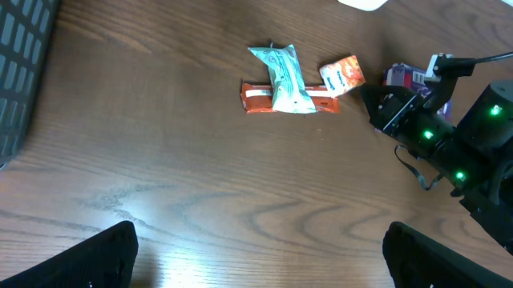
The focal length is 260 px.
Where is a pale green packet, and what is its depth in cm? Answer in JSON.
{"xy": [292, 101], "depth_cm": 37.8}
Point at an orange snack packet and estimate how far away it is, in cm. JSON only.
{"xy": [255, 93], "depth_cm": 40.2}
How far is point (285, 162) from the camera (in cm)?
44.0
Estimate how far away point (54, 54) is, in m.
0.335
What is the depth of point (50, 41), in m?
0.333
